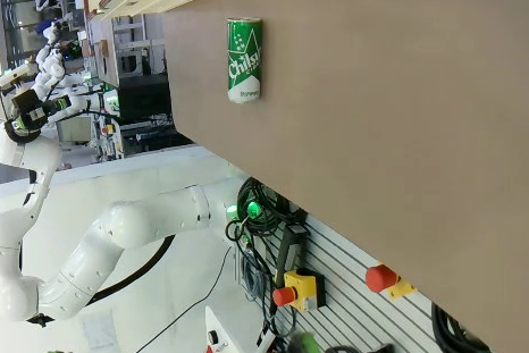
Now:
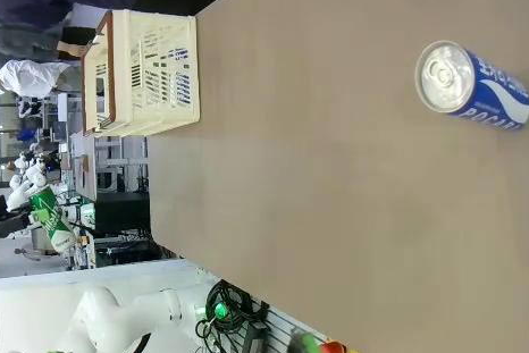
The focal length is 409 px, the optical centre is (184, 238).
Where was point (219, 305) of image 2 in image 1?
[252, 204]
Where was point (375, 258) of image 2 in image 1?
[451, 175]
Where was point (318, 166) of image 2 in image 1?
[374, 45]
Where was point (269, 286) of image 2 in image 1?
[310, 192]
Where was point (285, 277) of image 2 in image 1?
[330, 183]
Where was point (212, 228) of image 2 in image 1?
[240, 118]
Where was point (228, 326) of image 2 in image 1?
[263, 227]
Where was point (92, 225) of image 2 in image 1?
[117, 112]
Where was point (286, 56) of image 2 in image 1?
out of view
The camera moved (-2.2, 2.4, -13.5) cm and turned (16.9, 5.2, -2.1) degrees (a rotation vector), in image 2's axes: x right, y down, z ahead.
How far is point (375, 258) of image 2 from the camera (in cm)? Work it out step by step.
Same point in image 1: (451, 175)
Lens distortion: too large to triangulate
Depth: about 47.8 cm
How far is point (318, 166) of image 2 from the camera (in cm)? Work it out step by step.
Same point in image 1: (374, 45)
Lens distortion: too large to triangulate
Depth: about 56.0 cm
